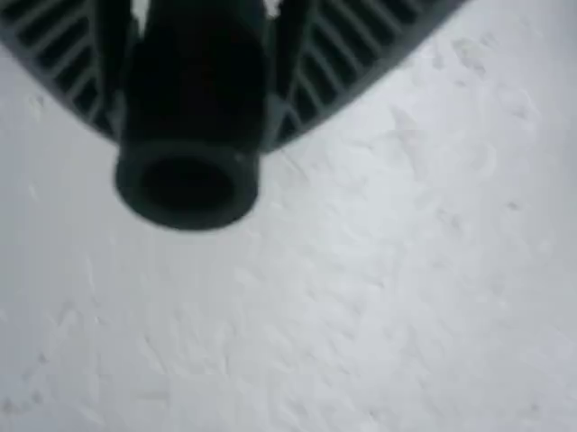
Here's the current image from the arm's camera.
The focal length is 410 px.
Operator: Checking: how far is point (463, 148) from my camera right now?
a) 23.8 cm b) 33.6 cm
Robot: a)
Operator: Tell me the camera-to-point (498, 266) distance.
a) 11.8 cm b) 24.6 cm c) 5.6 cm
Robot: b)
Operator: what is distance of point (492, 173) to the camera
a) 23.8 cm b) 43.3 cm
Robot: a)
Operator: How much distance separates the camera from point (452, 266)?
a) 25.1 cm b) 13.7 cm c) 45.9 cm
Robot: a)
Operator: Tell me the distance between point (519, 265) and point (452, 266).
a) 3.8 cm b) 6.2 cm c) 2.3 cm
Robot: a)
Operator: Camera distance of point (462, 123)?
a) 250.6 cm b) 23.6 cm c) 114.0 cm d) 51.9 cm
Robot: b)
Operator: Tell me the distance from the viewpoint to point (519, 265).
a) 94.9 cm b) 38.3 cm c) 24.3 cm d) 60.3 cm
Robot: c)
